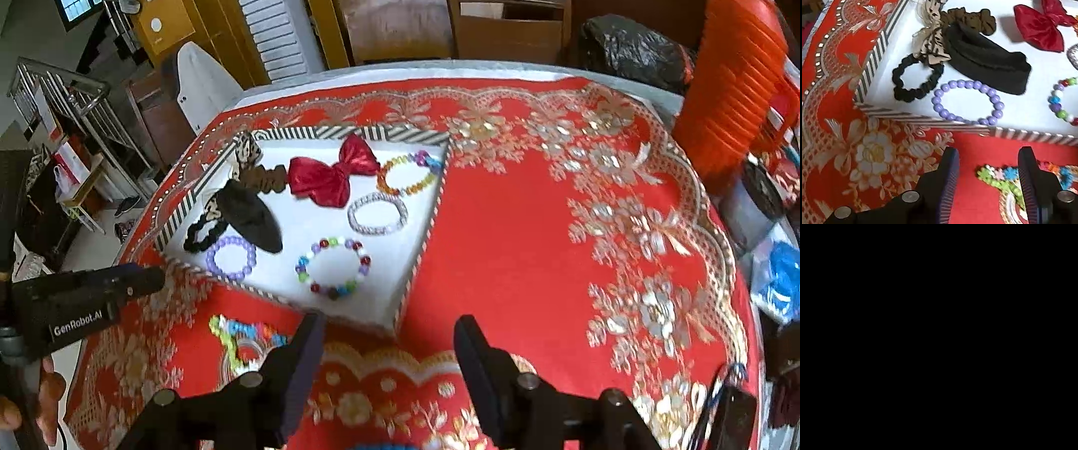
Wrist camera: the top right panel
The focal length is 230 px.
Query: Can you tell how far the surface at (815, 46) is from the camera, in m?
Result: 0.34m
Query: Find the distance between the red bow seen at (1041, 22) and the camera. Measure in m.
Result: 0.25m
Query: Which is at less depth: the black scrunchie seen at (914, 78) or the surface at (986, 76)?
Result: The surface at (986, 76)
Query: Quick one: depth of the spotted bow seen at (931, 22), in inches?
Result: 11in
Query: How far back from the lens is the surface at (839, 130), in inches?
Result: 11in
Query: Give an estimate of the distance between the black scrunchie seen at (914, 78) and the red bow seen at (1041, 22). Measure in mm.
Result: 176mm
